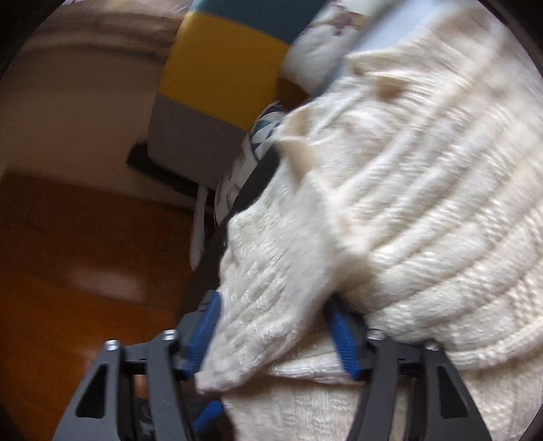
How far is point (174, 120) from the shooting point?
739 mm

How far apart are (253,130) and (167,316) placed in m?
1.072

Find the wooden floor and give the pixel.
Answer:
(68, 271)

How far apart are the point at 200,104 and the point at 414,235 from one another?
33.97 inches

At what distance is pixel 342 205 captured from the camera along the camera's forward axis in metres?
0.106

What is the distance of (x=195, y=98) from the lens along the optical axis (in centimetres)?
64.9

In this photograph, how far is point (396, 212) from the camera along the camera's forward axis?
0.263 ft

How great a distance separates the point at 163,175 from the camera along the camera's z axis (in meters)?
1.016

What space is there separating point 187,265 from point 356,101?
136.9cm

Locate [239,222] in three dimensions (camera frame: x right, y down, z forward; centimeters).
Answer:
(-3.2, -1.7, 22.1)

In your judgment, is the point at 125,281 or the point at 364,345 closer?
the point at 364,345

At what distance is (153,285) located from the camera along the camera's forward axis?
111.4 centimetres

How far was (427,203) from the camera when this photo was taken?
2.73 inches

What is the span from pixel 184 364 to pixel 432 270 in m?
0.098

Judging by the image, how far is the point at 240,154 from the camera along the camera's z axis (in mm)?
694

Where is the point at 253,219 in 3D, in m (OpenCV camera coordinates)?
(-0.016, -0.019, 0.210)

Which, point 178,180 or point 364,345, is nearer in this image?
point 364,345

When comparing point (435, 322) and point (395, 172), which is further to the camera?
point (395, 172)

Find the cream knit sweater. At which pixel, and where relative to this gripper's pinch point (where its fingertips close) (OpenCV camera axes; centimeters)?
[407,210], offset (5.8, -4.8, -5.3)
